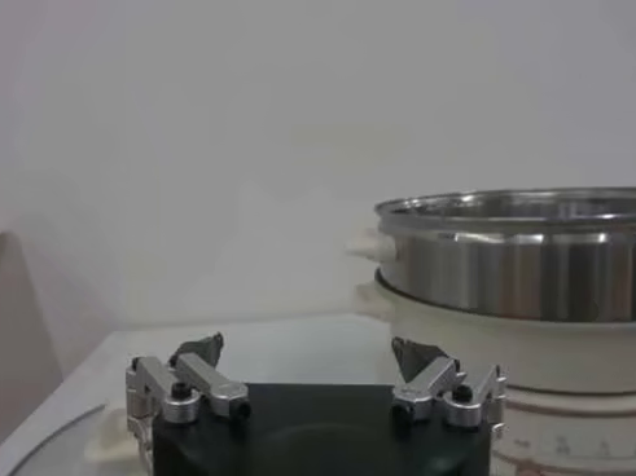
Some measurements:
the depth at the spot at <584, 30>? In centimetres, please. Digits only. 73.3
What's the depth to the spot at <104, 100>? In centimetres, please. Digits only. 71.4
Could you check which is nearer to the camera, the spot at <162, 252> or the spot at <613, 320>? spot at <613, 320>
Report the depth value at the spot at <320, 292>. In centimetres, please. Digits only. 79.0
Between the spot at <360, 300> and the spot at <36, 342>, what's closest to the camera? spot at <360, 300>
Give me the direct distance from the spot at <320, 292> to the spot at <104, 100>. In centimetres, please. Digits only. 50.9
